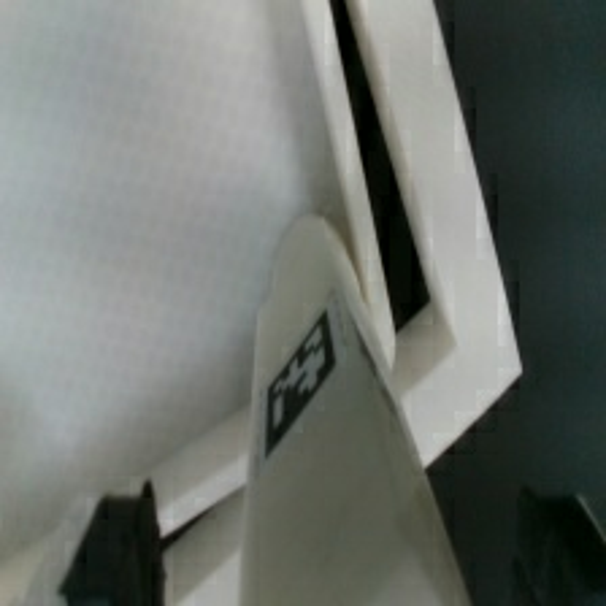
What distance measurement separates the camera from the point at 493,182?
17.9cm

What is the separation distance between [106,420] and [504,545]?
0.190 meters

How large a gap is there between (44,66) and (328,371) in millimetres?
134

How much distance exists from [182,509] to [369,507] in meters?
0.126

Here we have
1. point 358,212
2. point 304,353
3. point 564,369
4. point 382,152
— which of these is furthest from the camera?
point 564,369

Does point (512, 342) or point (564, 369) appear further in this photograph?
point (564, 369)

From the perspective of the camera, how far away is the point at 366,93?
6.64 inches

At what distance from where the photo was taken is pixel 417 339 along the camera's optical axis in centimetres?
17.5

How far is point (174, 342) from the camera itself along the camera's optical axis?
7.11 inches

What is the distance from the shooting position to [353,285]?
0.135 metres

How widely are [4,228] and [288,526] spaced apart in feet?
0.503

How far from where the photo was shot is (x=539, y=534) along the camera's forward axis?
0.078m

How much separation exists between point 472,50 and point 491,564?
13.9 centimetres

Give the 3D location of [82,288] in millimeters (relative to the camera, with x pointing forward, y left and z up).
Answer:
(174, 91, 2)

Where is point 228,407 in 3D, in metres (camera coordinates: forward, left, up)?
(0.187, 0.034, -0.027)

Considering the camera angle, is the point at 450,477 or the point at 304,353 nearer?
the point at 304,353

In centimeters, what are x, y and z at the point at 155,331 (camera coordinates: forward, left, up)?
(17.9, 6.4, -0.8)

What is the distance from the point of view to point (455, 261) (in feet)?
0.506

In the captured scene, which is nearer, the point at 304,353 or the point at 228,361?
the point at 304,353

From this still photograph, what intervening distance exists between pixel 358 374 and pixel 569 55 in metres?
0.145

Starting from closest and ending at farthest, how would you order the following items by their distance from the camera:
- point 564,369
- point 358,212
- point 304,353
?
point 304,353 → point 358,212 → point 564,369

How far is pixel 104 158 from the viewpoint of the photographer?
0.166 metres

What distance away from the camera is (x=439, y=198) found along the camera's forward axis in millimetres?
150
